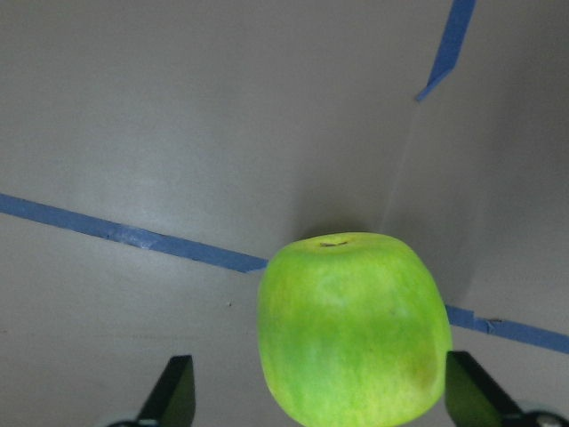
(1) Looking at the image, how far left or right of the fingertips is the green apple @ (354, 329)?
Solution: right: 0.5 in
